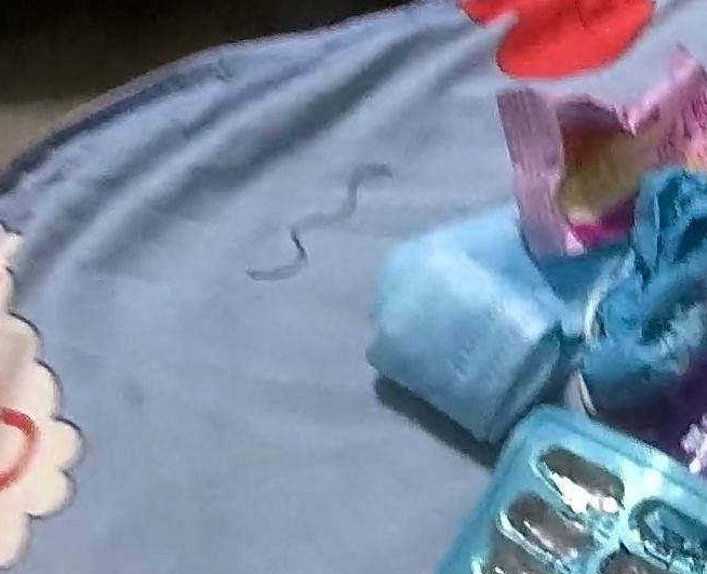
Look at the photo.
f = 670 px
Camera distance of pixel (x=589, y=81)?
around 0.249 m

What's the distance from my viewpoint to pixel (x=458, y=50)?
around 0.255 m

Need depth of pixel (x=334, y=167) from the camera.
around 0.240 m

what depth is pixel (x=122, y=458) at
around 0.190 m

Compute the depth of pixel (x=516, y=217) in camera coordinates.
around 0.190 m

